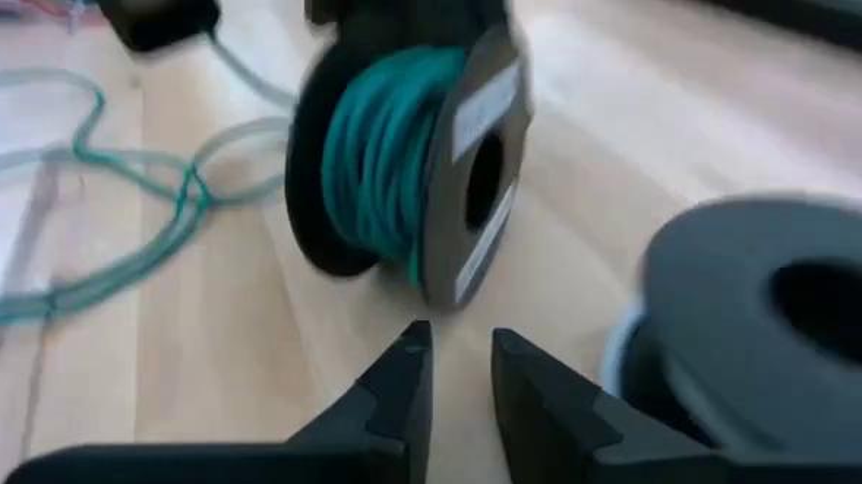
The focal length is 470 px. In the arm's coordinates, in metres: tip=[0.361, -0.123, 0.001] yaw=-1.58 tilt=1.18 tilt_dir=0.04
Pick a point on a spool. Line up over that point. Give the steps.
Spool: at (404, 145)
Going straight down, the gripper lands at: (466, 372)
Error right in the image: about -0.010 m
Error up in the image: about 0.027 m
Image right, in the arm's axes = (cos(yaw), sin(yaw)) = (cos(-1.58), sin(-1.58)) = (-0.009, -1.000)
Image up, in the arm's axes = (-sin(yaw), cos(yaw)) = (1.000, -0.009)
Move = error right * image right + error up * image up = -0.010 * (-0.009, -1.000) + 0.027 * (1.000, -0.009) = (0.027, 0.010) m
Goal = tip + move = (0.361, -0.123) + (0.027, 0.010) = (0.388, -0.113) m
Distance to move = sqrt(0.027^2 + 0.010^2) = 0.029 m
Lined up before the move (within 0.02 m)? 0.029 >= 0.02, so no
